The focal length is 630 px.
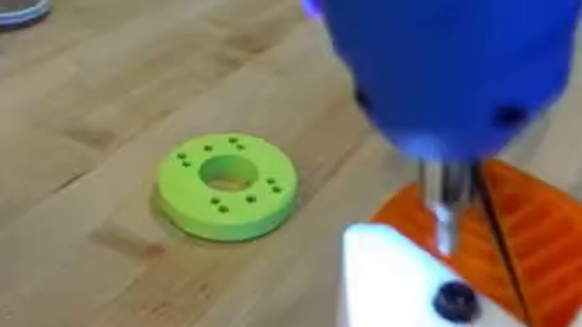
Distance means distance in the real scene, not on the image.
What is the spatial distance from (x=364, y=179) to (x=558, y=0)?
0.364 meters

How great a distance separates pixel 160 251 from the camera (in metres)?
0.377

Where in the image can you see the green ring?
(226,185)

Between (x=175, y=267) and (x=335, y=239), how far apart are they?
0.098 meters

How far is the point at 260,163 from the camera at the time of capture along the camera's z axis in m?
0.417

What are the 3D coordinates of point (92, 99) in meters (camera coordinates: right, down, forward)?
(-0.153, -0.050, 0.494)

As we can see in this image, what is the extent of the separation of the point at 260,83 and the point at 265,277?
0.209m

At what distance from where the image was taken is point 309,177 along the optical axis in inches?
17.38

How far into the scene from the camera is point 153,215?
401 mm

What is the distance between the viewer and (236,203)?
1.271 feet

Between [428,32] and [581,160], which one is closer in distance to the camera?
[428,32]

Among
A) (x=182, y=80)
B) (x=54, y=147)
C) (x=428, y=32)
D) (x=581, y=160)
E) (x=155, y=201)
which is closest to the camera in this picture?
(x=428, y=32)

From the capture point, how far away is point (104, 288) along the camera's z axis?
0.354 m

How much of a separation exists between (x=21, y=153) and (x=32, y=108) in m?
0.053

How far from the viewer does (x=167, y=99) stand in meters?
0.502

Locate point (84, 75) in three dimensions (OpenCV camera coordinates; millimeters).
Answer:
(-168, -72, 519)

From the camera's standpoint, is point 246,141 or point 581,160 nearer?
point 246,141

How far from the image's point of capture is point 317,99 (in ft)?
1.703
